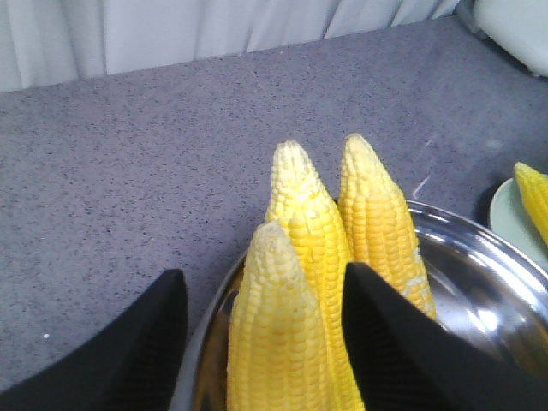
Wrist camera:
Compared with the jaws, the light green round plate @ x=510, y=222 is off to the right.
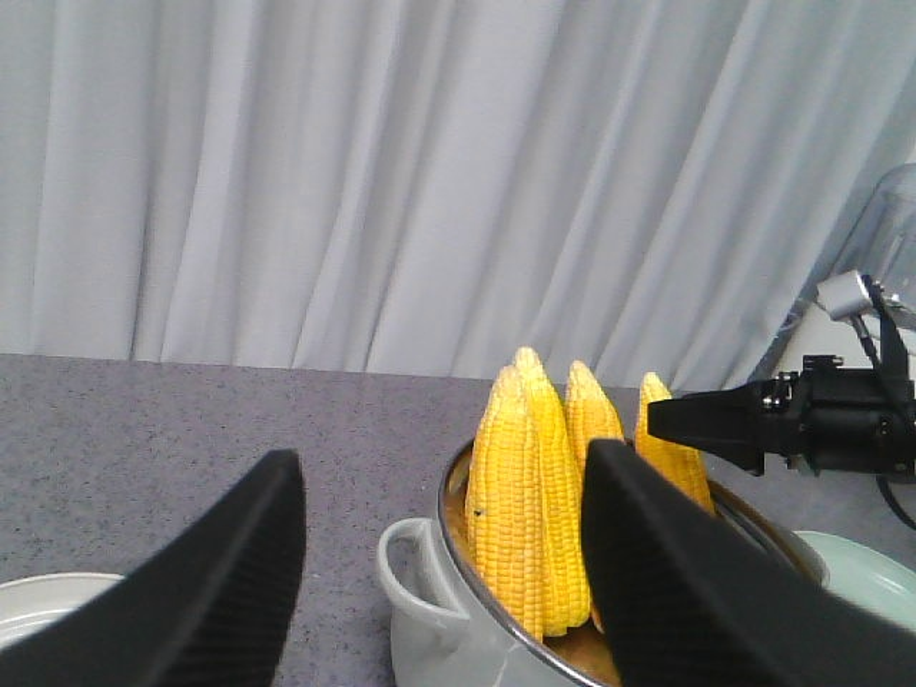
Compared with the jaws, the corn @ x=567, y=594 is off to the right.
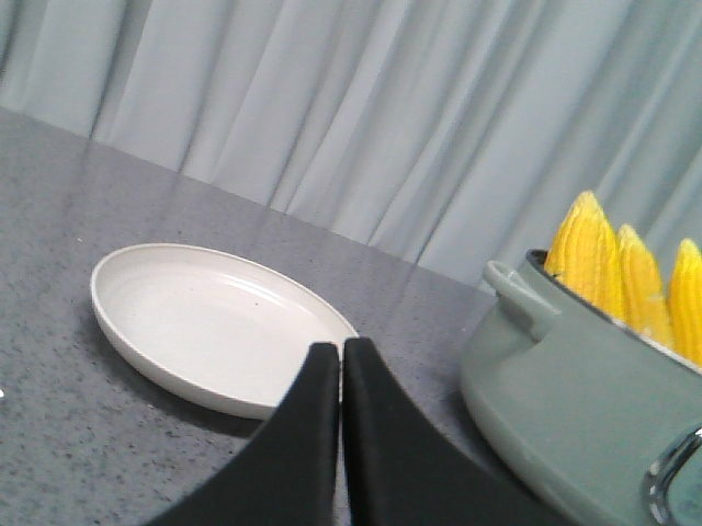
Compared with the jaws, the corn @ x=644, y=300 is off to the right.
